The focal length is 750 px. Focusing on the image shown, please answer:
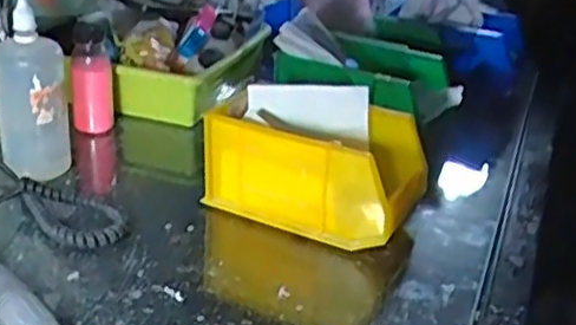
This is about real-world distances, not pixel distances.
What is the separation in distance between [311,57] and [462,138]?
0.846 ft

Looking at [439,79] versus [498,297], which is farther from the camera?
[439,79]

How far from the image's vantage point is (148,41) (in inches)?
30.79

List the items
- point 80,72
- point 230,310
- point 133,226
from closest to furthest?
point 230,310, point 133,226, point 80,72

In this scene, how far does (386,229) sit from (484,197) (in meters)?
0.16

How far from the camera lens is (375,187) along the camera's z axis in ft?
1.88

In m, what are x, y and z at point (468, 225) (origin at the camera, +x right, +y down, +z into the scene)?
(0.151, 0.053, 0.641)

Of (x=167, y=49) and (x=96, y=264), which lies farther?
(x=167, y=49)

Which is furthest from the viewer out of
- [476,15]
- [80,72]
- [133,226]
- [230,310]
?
[476,15]

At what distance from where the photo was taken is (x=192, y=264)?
0.58 meters

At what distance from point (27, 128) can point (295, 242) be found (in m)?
0.26

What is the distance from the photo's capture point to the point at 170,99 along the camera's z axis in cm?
79.0

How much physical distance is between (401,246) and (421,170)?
6.6 cm

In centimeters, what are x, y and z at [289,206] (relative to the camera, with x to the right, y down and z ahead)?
(0.1, 3.6, 61.4)

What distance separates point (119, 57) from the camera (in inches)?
31.21

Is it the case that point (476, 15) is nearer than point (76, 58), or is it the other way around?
point (76, 58)

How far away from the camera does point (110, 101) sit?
2.524ft

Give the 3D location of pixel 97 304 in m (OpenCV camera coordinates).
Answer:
(-0.135, 0.100, 0.529)

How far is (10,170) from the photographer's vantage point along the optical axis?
0.68m

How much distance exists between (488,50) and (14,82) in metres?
0.54

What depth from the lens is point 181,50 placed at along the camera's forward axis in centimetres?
85.5

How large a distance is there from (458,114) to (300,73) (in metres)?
0.18

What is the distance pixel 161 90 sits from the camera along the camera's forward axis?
31.11 inches
